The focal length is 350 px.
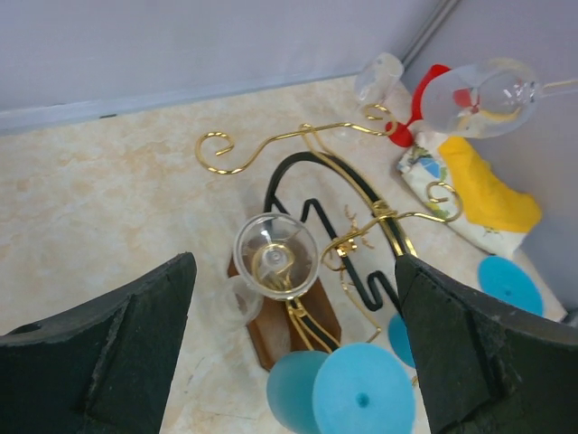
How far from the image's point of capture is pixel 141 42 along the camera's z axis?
533 millimetres

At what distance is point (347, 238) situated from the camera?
34.0 centimetres

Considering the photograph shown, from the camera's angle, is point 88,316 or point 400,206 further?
point 400,206

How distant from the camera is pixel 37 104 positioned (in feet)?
1.76

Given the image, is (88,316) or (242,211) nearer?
(88,316)

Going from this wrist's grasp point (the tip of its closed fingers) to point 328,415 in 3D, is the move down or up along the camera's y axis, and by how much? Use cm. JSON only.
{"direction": "down", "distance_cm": 11.1}

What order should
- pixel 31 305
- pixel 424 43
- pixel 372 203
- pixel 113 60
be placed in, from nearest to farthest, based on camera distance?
pixel 372 203 < pixel 31 305 < pixel 113 60 < pixel 424 43

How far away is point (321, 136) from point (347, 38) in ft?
0.76

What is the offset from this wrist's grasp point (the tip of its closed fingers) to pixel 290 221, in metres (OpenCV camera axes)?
(-0.003, -0.016, 0.140)

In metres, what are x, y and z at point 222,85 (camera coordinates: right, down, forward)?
(-0.139, -0.260, 0.692)

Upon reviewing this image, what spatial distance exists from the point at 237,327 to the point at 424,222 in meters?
0.44

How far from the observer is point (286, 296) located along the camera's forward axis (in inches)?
10.44

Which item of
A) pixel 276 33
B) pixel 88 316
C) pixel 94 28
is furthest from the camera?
pixel 276 33

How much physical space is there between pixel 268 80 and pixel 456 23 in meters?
0.46

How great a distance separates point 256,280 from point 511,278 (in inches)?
10.35

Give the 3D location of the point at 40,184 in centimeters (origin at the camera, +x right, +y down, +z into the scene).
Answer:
(-36.3, -4.7, 50.1)

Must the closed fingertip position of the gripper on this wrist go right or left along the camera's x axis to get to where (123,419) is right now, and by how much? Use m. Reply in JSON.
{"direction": "left", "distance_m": 0.044}

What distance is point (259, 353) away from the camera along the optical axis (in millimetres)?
497

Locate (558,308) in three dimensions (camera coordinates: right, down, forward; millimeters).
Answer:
(572, 197, 753)

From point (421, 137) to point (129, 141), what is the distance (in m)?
0.60

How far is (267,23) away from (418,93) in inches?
12.71

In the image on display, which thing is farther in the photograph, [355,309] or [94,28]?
[355,309]

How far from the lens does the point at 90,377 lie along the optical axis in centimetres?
7.5

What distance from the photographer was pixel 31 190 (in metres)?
0.49

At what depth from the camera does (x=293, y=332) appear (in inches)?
20.39

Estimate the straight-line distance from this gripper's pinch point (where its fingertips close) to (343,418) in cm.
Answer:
14.5

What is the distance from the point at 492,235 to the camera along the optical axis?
74.2cm
